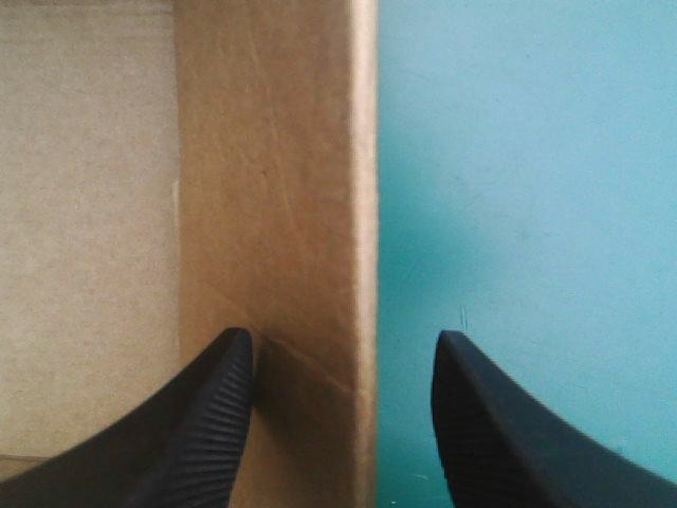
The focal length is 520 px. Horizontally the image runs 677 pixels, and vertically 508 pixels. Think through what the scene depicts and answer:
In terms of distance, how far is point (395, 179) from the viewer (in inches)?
7.51

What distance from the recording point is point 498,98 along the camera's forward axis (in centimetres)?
18.4

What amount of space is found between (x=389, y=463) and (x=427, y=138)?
0.414 ft

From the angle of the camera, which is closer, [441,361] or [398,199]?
[441,361]

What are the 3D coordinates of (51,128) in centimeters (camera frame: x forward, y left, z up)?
(18.5, 10.0, 3.5)

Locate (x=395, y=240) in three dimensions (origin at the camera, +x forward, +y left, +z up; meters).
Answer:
(0.194, -0.021, -0.004)

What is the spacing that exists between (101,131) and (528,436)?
0.545 ft

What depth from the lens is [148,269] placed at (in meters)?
0.19

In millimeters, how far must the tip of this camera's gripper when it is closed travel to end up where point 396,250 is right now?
79

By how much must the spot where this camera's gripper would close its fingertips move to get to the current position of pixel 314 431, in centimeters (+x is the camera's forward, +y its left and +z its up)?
(-1.3, 0.6, -1.0)

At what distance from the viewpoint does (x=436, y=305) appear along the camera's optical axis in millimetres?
196

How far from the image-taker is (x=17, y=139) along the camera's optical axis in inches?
7.32

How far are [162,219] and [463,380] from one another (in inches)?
4.97

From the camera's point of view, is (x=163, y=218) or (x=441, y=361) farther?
(x=163, y=218)

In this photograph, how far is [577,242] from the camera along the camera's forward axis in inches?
7.45

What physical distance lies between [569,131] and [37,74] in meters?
0.19

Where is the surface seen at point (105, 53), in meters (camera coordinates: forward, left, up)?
(0.180, 0.079, 0.060)

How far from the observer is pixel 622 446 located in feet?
0.65

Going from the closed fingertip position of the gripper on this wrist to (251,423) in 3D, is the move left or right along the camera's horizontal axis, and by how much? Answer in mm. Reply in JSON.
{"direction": "left", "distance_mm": 24}

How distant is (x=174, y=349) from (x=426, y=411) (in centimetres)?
9.8

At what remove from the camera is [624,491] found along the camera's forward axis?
0.207 feet

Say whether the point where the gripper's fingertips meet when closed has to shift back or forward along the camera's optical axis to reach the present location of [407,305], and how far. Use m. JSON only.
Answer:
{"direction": "forward", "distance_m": 0.075}

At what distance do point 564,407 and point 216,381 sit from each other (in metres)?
0.15

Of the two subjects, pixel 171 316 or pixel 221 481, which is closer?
pixel 221 481

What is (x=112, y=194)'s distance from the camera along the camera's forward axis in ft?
0.61
